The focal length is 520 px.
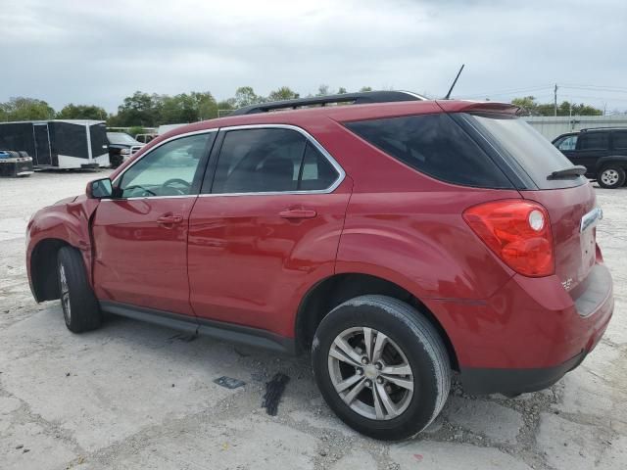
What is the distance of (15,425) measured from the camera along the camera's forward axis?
2945mm

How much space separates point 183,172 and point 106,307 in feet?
4.48

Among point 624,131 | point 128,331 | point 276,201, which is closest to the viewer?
point 276,201

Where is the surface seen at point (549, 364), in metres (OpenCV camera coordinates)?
(1.06, 0.58, 2.33)

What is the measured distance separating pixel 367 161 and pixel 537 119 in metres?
34.2

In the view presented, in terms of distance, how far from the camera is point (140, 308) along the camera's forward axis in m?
3.82

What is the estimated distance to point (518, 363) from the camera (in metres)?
2.35

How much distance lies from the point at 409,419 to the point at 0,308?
14.1ft

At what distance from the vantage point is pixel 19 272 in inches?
251

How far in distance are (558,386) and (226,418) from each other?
2.08 meters

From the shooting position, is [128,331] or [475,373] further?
[128,331]

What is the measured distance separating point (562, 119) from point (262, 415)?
3449 cm

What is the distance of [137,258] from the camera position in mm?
3674

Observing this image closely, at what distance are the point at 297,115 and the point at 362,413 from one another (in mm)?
1724

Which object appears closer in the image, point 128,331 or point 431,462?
point 431,462

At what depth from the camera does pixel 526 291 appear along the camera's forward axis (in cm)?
226

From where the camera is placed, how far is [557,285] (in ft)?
7.64

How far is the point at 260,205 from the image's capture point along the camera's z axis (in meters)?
3.00

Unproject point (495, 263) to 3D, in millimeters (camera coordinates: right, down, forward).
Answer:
(803, 128, 2289)

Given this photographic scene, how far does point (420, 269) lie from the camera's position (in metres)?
2.43

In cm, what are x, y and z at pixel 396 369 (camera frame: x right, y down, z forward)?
(41, 67, 258)

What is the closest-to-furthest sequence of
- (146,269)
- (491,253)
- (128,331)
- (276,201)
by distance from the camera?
(491,253) → (276,201) → (146,269) → (128,331)
